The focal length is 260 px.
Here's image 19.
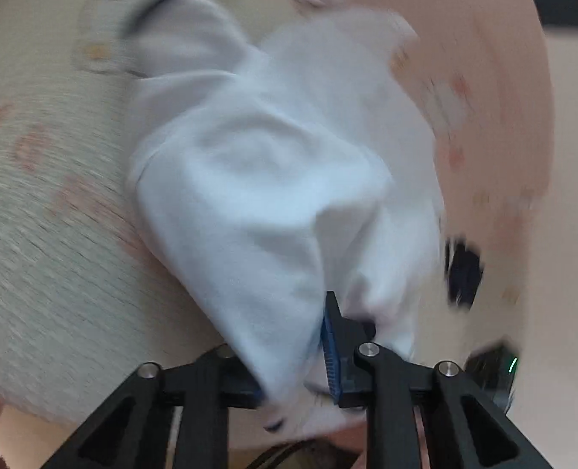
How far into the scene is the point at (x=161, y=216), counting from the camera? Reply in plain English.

8.2 centimeters from the camera.

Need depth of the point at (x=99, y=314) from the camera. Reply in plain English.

The camera is 8.0 centimeters from the point at (x=99, y=314).

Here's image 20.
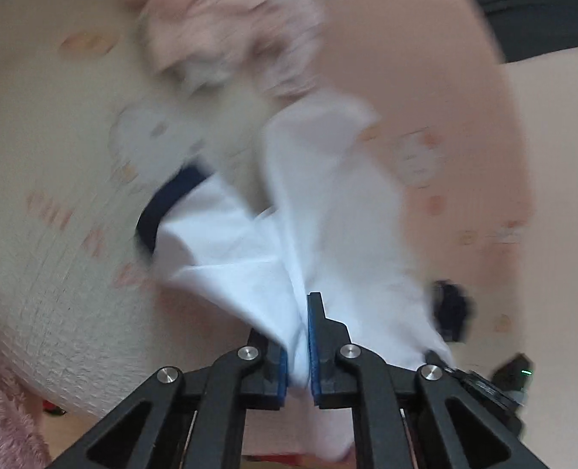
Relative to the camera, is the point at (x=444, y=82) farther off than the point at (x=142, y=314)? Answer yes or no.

yes

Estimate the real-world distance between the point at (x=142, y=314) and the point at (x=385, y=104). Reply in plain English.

~53.5 centimeters

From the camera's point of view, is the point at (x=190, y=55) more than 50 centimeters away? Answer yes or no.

no

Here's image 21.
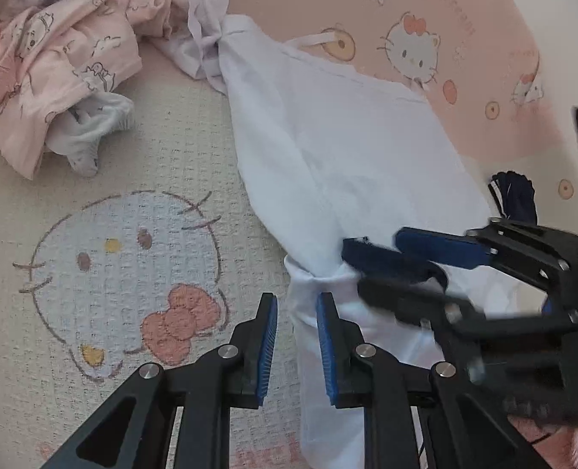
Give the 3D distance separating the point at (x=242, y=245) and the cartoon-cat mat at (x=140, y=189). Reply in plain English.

~8.2 centimeters

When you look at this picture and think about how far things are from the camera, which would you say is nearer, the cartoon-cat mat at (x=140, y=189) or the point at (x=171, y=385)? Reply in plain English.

It looks like the point at (x=171, y=385) is nearer.

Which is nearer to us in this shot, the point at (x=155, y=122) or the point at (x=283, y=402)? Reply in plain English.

It looks like the point at (x=283, y=402) is nearer.

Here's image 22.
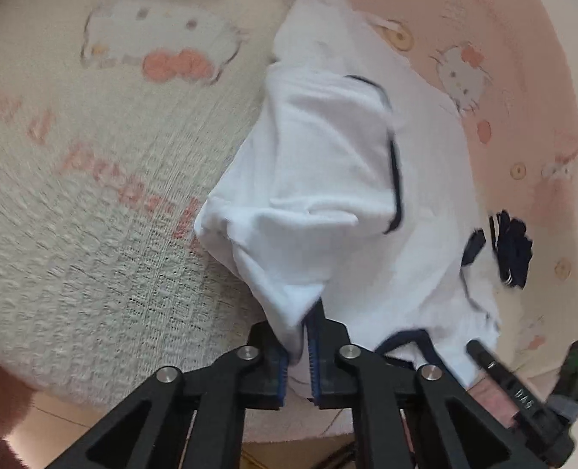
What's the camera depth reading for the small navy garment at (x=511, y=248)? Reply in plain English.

Estimated at 41.3 centimeters.

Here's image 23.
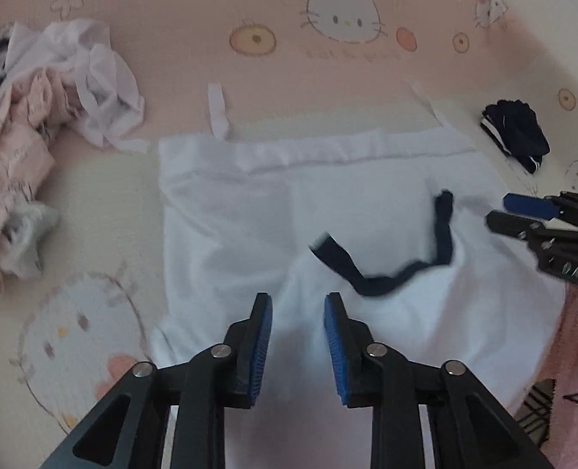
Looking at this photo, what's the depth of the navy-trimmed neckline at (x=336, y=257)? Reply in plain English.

16.9 centimeters, roughly.

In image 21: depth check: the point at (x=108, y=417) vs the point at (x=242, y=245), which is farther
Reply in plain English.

The point at (x=242, y=245) is more distant.

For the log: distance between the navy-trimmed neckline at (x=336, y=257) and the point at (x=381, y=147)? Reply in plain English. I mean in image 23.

It comes to 15.7 centimeters.

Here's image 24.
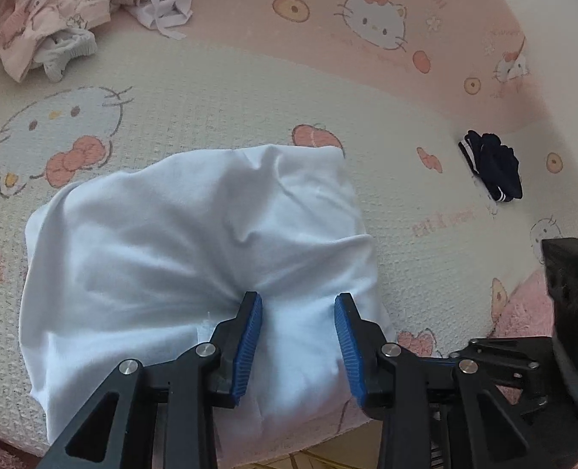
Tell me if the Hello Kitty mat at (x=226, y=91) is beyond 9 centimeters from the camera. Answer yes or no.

yes

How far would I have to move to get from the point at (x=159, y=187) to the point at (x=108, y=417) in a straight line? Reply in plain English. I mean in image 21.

They're about 14.9 centimeters apart.

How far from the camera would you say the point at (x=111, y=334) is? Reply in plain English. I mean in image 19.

Close to 8.2 centimeters.

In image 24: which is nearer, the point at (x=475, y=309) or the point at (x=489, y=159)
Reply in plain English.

The point at (x=475, y=309) is nearer the lens.

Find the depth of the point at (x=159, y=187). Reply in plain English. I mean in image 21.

The camera is 16.4 centimeters from the point at (x=159, y=187).

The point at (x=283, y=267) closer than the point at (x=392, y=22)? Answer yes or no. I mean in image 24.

yes

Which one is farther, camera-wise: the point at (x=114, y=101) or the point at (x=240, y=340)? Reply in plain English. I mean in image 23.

The point at (x=114, y=101) is deeper.

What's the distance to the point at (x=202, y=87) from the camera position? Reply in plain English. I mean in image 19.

Roughly 9.9 centimeters from the viewpoint.

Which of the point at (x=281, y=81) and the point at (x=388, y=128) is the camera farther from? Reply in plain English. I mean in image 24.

I think the point at (x=388, y=128).

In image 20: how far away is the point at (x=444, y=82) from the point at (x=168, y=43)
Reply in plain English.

About 54.1 centimeters, straight-line.

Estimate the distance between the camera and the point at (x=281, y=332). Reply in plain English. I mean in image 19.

Close to 8.5 centimeters.

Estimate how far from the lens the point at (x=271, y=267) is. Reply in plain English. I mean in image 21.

Close to 17.6 centimeters.

